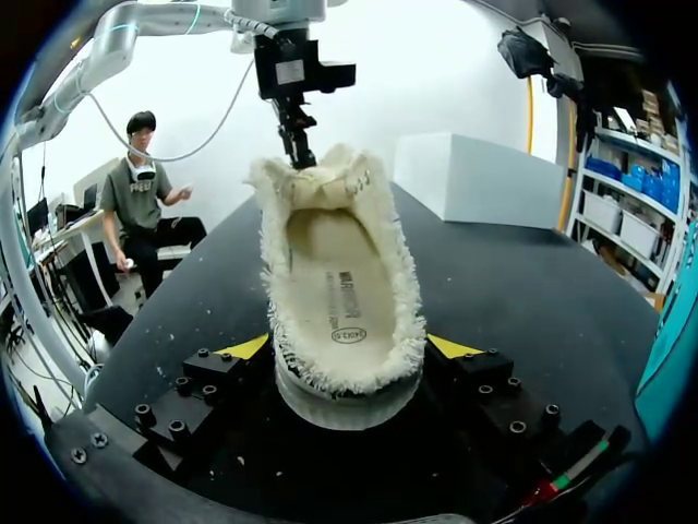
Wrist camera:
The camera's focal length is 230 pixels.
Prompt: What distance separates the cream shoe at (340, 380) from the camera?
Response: 3.1 in

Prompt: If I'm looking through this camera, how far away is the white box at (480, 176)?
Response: 12.2 in

